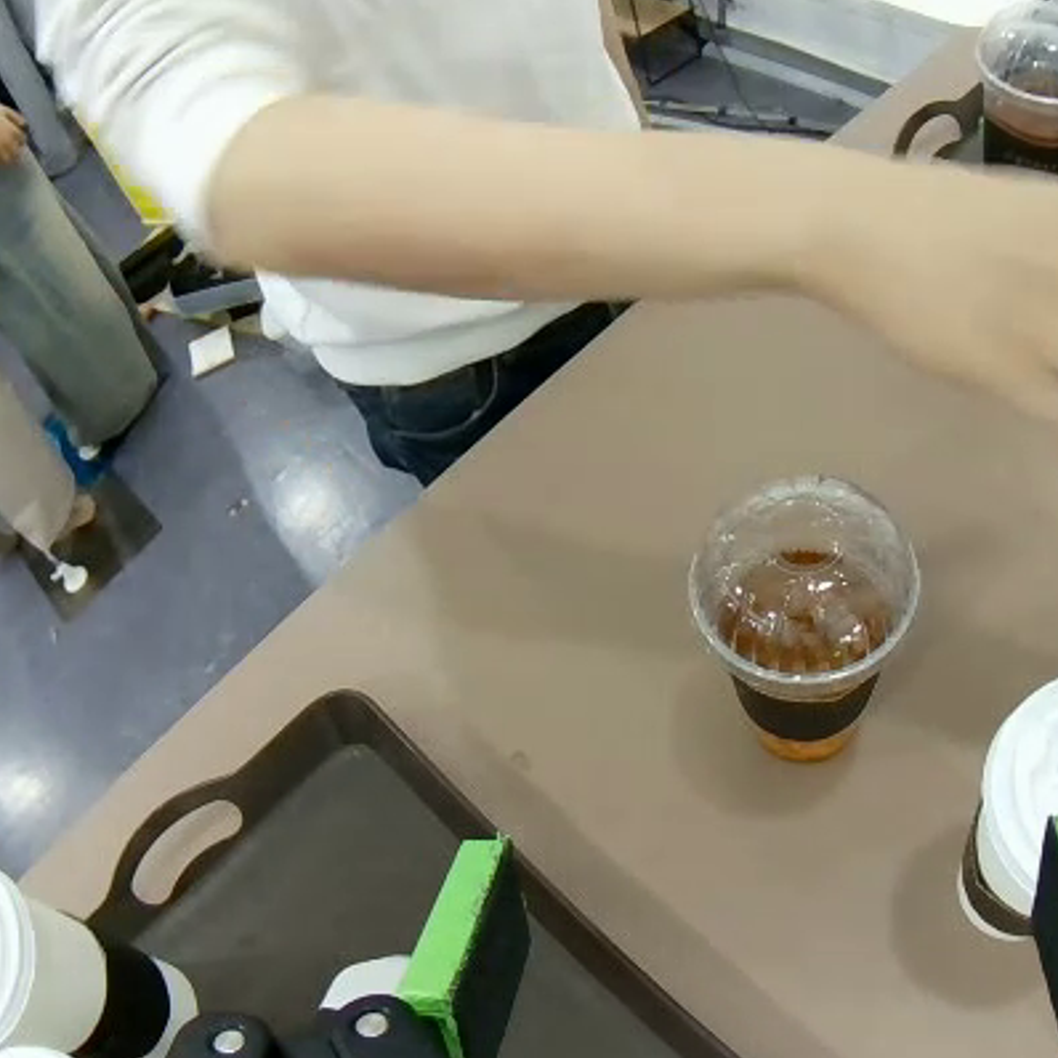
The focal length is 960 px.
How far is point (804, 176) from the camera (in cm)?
30.5
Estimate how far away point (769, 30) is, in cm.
227.0
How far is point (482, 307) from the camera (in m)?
0.68
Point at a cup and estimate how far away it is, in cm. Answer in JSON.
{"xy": [804, 575], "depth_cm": 35.8}
